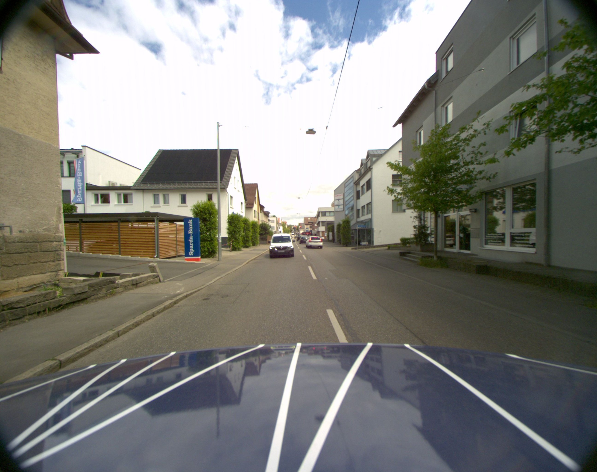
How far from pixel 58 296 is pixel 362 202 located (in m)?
33.0

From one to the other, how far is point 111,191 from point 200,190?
9.93m

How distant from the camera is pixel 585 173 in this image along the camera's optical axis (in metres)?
6.01

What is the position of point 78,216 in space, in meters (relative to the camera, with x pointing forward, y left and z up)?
(11.27, 11.86, 1.19)

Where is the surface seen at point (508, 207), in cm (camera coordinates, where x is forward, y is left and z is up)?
(848, -847, 127)

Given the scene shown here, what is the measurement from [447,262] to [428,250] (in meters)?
2.63

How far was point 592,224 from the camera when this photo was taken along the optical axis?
5.87m

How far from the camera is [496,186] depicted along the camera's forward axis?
8.94 meters

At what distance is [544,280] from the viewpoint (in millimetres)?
5736

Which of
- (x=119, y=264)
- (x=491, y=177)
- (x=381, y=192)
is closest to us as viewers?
(x=491, y=177)

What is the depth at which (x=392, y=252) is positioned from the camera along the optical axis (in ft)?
63.1

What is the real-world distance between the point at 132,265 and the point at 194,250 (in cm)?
288

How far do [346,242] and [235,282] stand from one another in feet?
74.9

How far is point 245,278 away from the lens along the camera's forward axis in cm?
872

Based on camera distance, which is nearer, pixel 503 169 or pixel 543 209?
pixel 543 209

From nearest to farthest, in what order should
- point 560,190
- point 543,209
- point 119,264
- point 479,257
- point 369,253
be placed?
point 560,190 → point 543,209 → point 479,257 → point 119,264 → point 369,253

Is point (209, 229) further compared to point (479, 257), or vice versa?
point (209, 229)

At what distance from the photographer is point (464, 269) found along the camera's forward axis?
828 centimetres

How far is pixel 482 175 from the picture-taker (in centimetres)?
813

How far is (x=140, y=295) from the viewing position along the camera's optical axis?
5.91 metres

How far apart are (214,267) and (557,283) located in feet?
41.1

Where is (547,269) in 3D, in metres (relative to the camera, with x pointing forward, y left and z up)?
(6.91, -8.15, -1.02)
